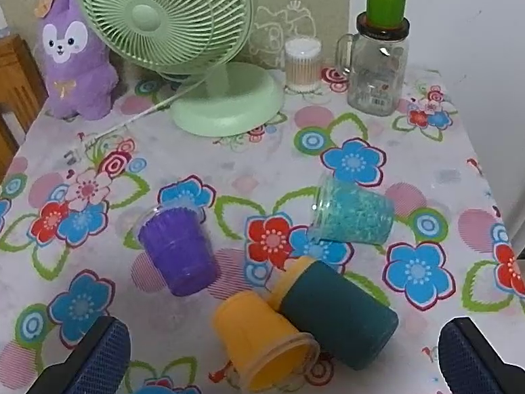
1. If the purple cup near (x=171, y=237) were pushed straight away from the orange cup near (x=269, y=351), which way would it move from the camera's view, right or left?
Left.
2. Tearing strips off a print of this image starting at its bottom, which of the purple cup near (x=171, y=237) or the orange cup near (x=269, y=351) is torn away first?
The orange cup.
